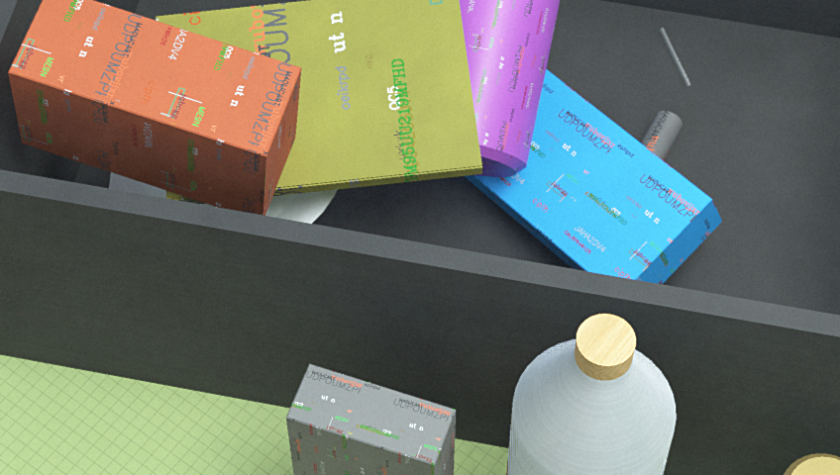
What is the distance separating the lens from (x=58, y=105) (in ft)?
3.74

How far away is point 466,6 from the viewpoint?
50.17 inches

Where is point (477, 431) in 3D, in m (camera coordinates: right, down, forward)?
(0.038, 0.128, 1.265)

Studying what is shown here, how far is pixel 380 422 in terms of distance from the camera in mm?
1093

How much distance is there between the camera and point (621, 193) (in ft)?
4.26

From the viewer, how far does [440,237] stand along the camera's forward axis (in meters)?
1.36

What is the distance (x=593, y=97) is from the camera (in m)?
1.43

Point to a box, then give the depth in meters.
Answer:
(601, 194), 1.303 meters

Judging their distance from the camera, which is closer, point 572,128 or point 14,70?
point 14,70

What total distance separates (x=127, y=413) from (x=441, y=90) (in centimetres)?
30.5

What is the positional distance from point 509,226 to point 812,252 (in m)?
0.21

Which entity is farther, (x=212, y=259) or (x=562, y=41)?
(x=562, y=41)

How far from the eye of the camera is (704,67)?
1.44m

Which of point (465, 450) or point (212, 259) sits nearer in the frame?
point (212, 259)

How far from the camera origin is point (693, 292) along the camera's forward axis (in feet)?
3.56

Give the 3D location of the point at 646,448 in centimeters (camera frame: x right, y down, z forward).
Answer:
(11.9, 11.1, 100.9)

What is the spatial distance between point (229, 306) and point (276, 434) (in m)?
0.13

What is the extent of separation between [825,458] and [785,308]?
0.348 feet
